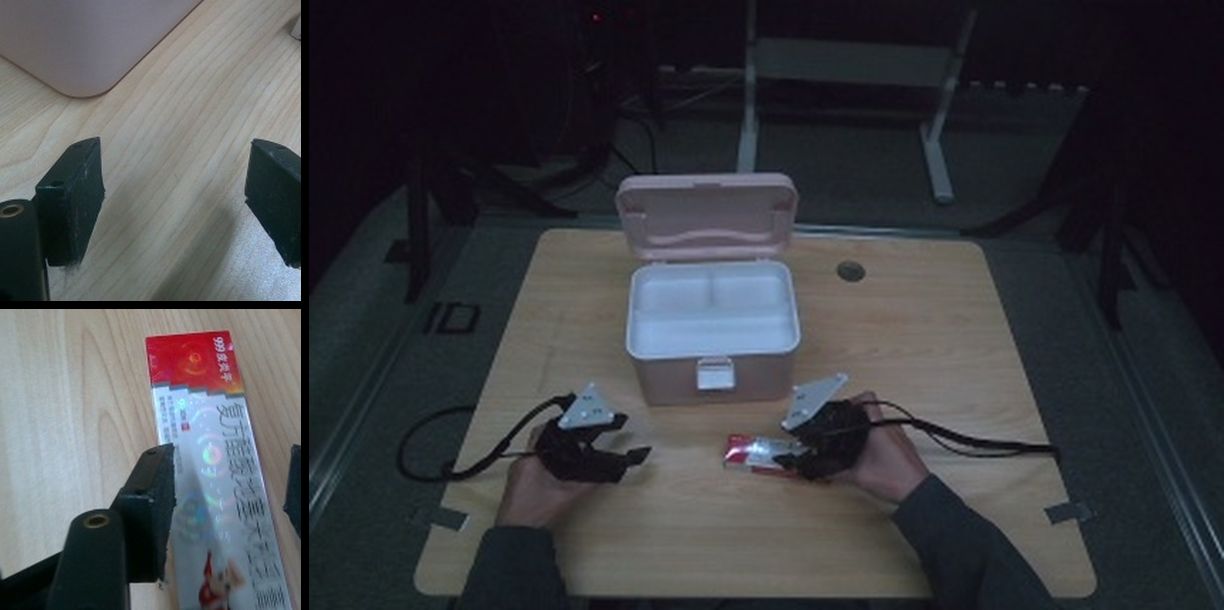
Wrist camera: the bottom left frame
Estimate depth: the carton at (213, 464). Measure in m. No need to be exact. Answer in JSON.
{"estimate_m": 0.12}
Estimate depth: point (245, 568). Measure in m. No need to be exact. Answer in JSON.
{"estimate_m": 0.11}
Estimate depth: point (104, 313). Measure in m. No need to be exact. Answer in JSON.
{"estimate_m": 0.18}
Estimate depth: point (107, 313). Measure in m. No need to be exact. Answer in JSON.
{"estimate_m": 0.18}
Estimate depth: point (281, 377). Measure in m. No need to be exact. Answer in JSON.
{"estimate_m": 0.16}
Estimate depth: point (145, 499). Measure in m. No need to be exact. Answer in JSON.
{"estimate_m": 0.07}
